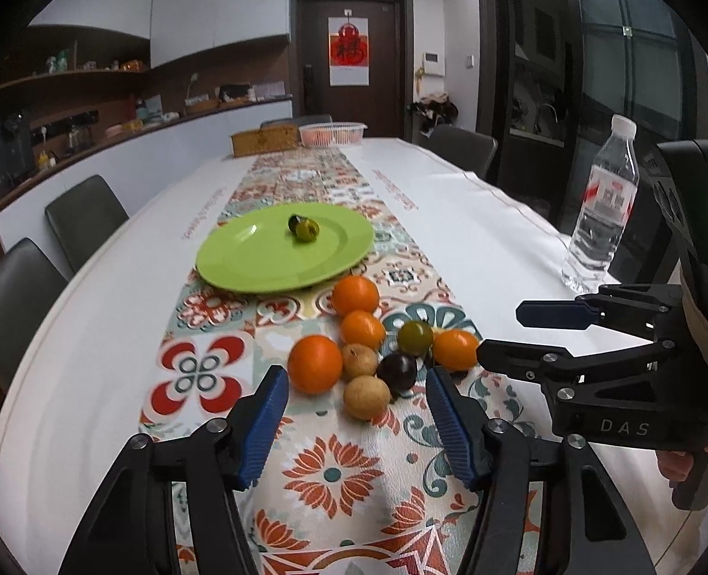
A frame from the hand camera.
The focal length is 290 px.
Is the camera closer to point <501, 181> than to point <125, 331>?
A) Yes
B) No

B

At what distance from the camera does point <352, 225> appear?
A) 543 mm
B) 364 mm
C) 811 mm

B

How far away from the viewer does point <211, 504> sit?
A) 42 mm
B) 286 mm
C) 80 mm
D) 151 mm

A

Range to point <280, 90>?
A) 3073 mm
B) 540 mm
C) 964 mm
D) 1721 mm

D

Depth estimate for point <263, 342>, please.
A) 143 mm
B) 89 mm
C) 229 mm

C

